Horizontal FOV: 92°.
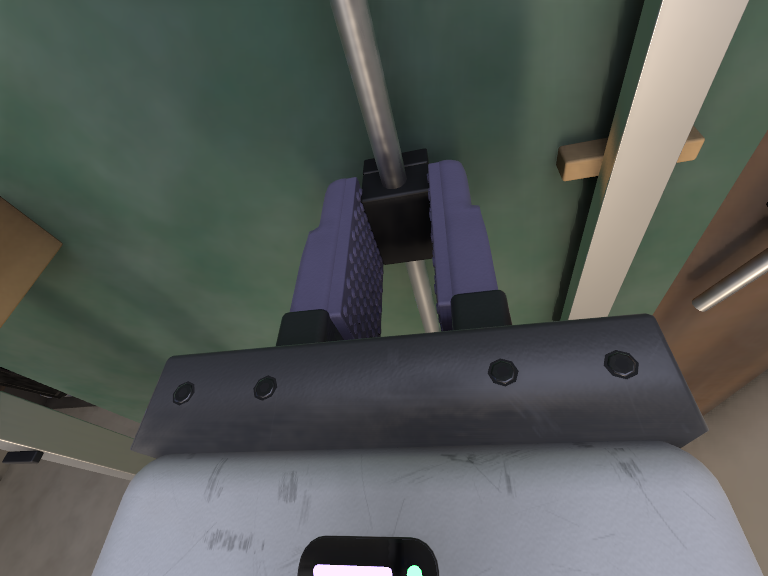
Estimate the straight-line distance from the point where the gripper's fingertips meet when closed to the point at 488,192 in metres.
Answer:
0.038

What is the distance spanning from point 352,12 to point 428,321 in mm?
126

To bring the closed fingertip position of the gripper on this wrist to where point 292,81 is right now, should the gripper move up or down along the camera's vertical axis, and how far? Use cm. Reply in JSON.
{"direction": "up", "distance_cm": 3.7}

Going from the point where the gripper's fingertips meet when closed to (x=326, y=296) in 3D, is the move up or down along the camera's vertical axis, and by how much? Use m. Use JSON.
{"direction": "down", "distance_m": 0.028}

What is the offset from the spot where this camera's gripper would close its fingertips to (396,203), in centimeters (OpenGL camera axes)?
(-0.3, 0.1, 1.3)

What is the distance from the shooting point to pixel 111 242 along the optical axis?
171mm

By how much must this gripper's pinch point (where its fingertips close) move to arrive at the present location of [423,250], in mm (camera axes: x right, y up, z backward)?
(8, -12, -4)

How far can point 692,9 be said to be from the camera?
8.0 cm

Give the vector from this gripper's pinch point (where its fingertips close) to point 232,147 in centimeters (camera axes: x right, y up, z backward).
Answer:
(-6.0, 2.4, -0.1)

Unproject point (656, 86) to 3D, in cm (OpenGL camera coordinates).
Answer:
(6.8, 5.1, -9.3)

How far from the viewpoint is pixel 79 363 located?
281mm

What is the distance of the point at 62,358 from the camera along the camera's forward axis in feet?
0.900

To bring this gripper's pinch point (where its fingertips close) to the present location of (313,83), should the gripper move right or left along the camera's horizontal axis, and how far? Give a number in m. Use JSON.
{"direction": "left", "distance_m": 0.028}

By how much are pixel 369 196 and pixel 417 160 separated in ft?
0.069

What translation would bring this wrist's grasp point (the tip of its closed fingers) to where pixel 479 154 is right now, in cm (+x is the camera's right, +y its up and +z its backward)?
(2.7, 2.1, -0.1)

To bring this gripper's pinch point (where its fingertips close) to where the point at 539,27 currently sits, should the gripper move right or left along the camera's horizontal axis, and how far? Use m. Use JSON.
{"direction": "right", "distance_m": 0.035}

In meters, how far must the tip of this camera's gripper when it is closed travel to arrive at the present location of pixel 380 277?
0.023

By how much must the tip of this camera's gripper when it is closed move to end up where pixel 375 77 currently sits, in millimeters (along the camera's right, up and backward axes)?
(-9, 25, 39)

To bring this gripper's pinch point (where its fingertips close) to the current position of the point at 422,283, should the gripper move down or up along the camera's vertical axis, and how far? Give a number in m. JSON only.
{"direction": "down", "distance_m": 0.024}
